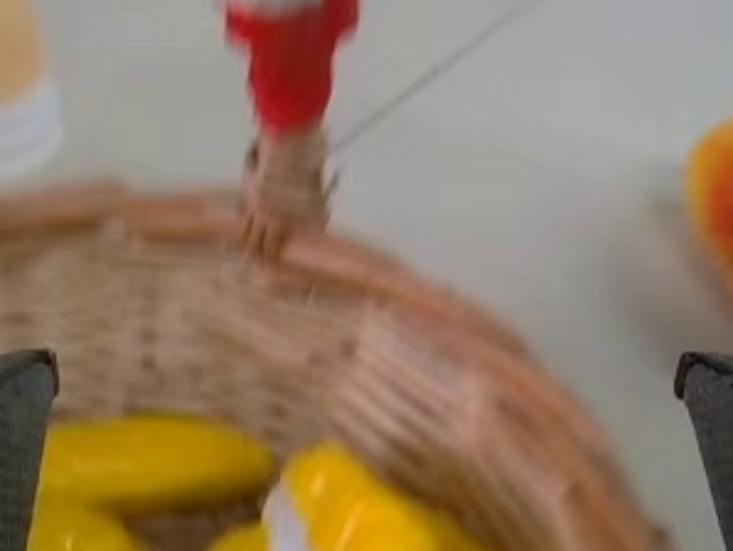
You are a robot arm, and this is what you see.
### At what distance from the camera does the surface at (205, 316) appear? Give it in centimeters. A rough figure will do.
Approximately 23cm

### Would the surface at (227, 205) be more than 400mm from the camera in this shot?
No

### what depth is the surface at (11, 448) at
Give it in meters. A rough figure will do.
Approximately 0.09m

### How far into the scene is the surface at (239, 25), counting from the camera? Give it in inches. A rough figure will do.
Approximately 7in

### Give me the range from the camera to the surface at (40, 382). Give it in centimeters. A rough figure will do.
Approximately 10cm

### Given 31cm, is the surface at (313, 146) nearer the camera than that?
Yes

